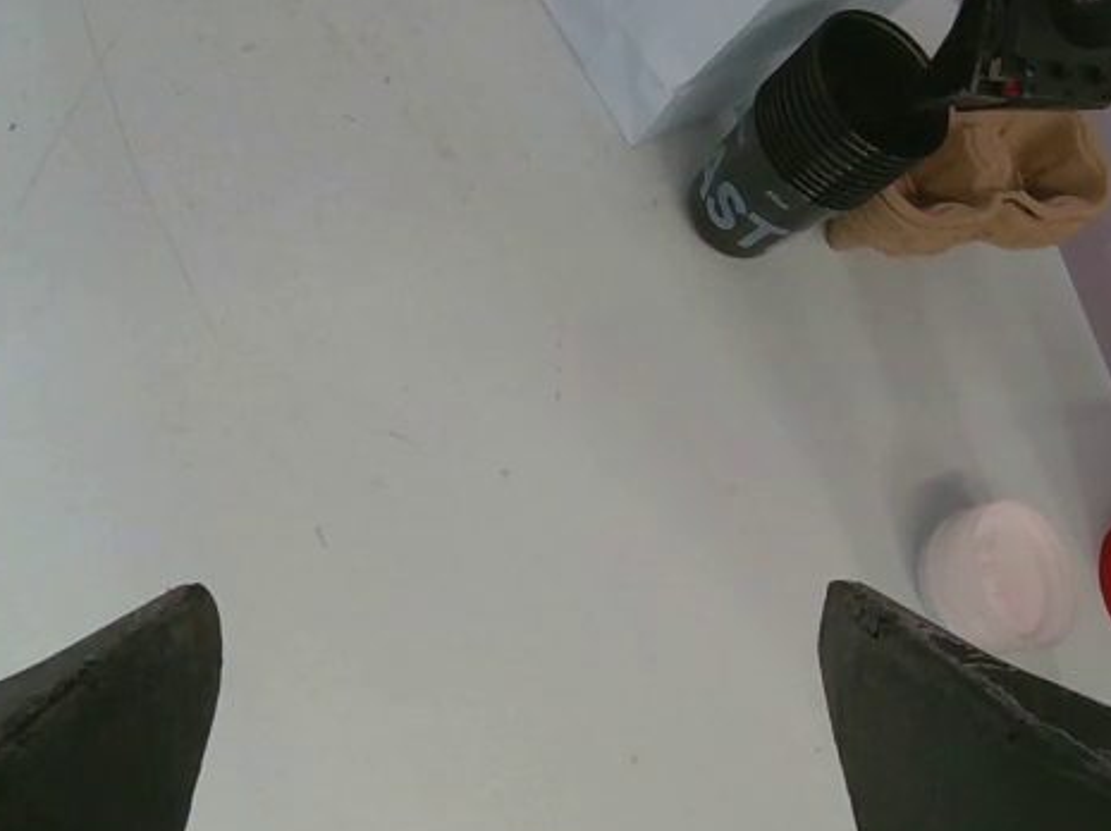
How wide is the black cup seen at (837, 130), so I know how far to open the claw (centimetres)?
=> About 8.2cm, judging by the image.
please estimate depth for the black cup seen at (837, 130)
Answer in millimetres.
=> It's 522mm away.
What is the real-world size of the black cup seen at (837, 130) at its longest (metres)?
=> I'd say 0.154m.
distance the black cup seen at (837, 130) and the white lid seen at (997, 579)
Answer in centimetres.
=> roughly 28.8cm
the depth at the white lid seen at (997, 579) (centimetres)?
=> Maybe 62.1cm.
